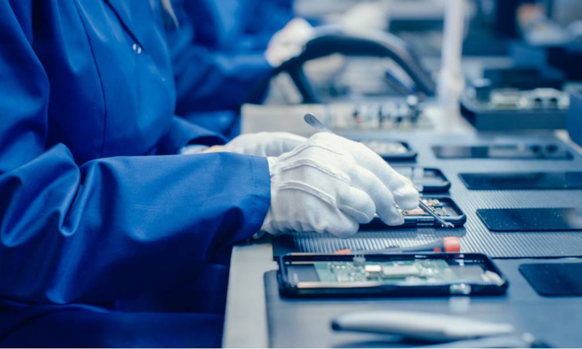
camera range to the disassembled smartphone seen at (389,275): 26.2in
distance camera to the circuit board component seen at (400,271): 26.3in
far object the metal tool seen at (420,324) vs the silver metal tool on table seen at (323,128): The silver metal tool on table
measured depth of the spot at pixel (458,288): 25.7in
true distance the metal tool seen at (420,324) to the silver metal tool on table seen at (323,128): 9.0in
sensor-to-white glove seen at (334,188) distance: 28.2in
